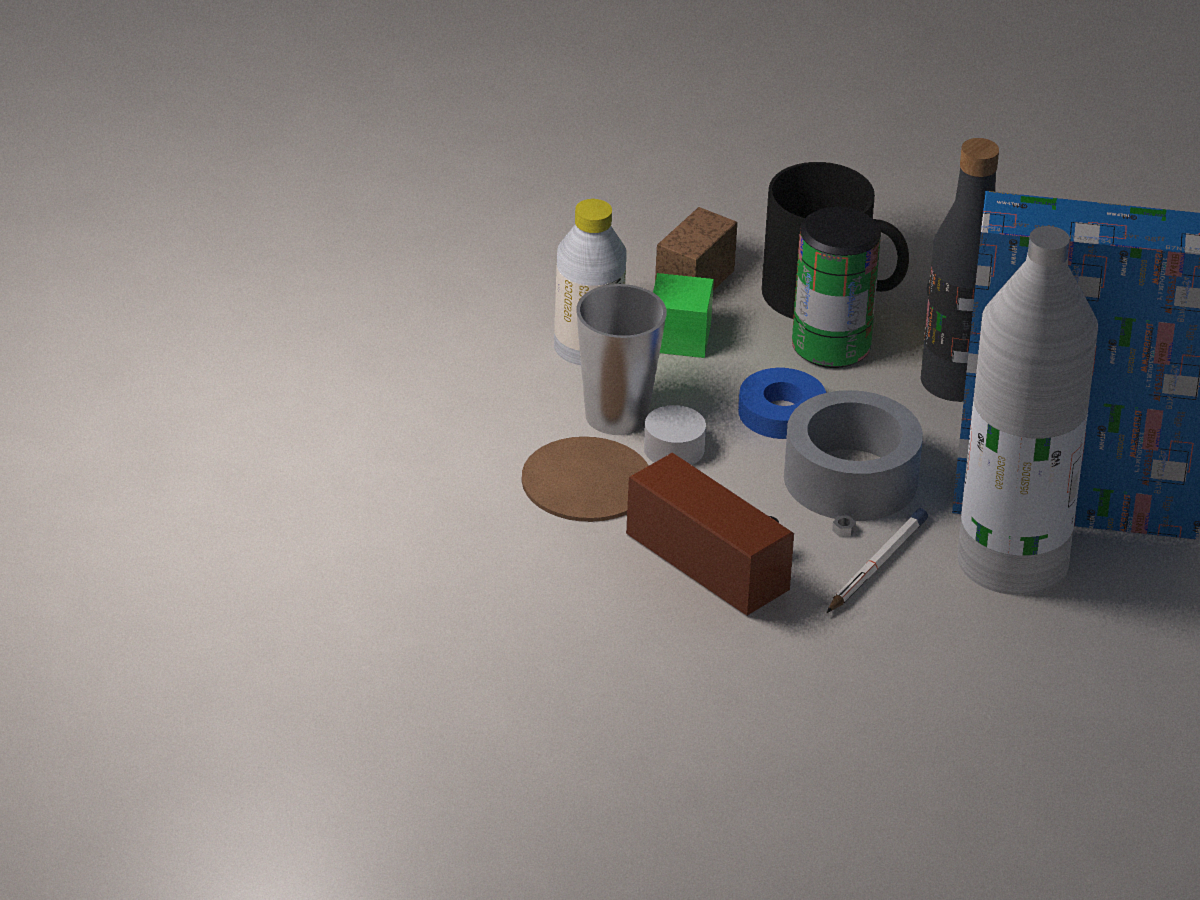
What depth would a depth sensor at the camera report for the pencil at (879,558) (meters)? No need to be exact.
From where the picture was taken, the pencil at (879,558) is about 3.8 m away.
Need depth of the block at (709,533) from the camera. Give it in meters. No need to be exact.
The camera is separated from the block at (709,533) by 3.7 m.
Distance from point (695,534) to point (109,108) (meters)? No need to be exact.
Point (109,108) and point (695,534) sit about 0.8 m from each other.
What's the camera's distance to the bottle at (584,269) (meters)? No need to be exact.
Relative to the camera, the bottle at (584,269) sits at a depth of 3.9 m.
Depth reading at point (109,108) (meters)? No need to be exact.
Point (109,108) sits 4.3 m from the camera.
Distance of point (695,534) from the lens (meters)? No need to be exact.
In this image, the depth of point (695,534) is roughly 3.7 m.
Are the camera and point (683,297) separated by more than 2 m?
Yes
